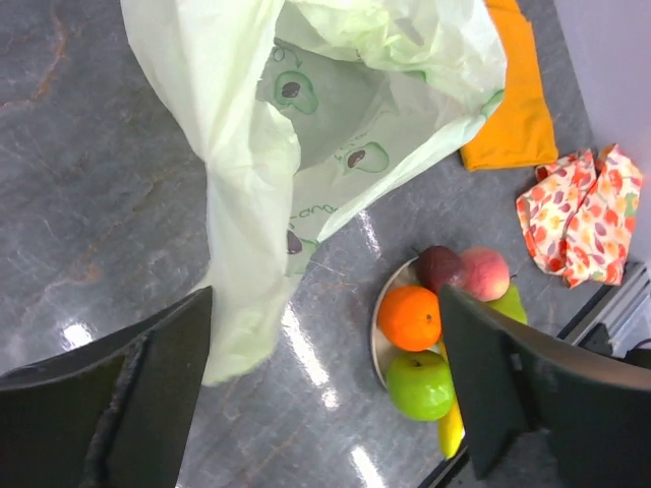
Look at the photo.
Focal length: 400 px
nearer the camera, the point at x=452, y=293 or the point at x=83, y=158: the point at x=452, y=293
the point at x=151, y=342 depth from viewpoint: 9.5 cm
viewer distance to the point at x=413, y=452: 52.6 cm
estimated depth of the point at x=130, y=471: 8.7 cm
